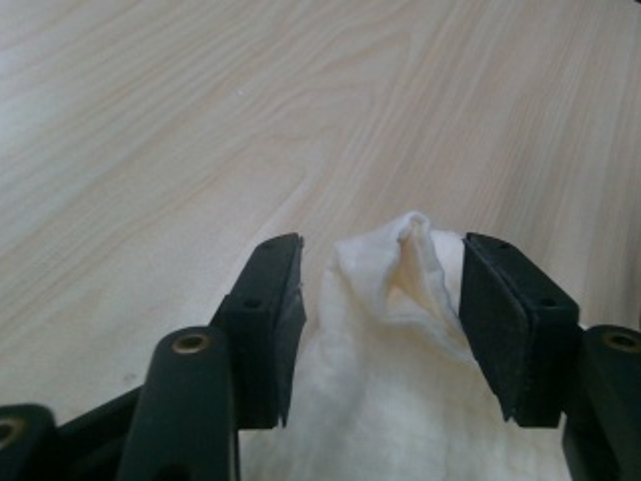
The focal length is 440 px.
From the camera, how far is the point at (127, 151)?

17.3 centimeters.

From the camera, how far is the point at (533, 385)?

7.1 centimeters.

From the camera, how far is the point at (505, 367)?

7.8 centimeters.

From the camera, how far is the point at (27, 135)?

16.8 centimeters.

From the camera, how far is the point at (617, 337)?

6.6 centimeters.

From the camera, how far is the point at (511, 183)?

20.1 centimeters.

